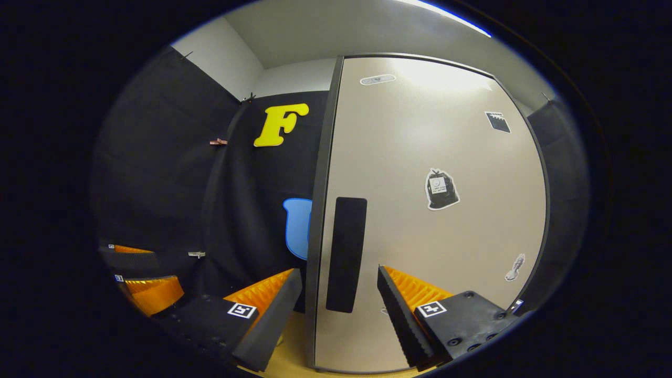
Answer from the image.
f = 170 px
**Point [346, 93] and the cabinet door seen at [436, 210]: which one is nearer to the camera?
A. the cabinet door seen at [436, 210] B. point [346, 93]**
A

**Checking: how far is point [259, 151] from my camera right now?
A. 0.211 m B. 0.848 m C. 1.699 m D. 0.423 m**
B

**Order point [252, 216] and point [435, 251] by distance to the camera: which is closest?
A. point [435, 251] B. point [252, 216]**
A

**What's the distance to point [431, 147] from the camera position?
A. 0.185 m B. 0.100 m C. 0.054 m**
A

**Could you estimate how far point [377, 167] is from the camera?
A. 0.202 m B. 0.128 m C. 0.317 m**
A

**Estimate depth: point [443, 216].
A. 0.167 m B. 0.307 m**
A

